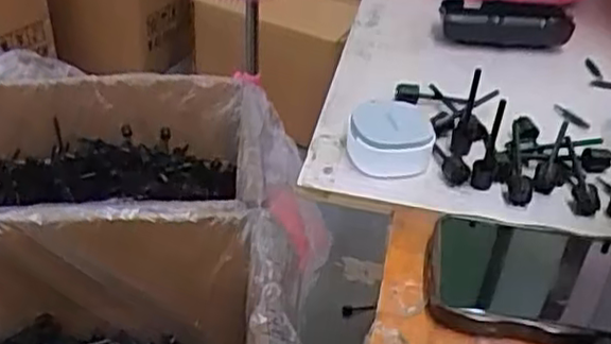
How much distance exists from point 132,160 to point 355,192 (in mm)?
654

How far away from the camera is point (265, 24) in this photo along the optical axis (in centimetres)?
165.7

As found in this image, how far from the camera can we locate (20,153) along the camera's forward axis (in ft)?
3.671

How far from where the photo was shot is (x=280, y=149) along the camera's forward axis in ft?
3.772

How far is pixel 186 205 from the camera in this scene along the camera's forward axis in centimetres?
82.9

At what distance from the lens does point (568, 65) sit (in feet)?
1.986

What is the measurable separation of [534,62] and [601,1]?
12.1 cm

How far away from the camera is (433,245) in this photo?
397 mm

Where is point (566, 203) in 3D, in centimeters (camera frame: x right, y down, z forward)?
(16.7, 2.0, 46.4)

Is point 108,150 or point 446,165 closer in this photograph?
point 446,165

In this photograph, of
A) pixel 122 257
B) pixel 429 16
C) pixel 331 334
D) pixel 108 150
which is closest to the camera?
pixel 429 16

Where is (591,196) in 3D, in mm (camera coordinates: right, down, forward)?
(174, 15, 442)

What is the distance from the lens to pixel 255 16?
1.140 metres

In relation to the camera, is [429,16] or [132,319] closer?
[429,16]

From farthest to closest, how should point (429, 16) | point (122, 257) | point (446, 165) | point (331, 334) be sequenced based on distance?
point (331, 334), point (122, 257), point (429, 16), point (446, 165)

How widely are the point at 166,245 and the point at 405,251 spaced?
47.6 cm

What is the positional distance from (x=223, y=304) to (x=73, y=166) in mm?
382

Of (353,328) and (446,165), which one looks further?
(353,328)

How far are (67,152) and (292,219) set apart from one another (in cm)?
37.8

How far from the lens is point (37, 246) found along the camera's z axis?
817mm

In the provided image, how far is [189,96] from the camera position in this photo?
43.66 inches

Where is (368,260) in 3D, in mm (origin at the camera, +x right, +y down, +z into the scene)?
(123, 174, 1398)

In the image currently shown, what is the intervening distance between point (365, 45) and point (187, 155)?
58.8cm
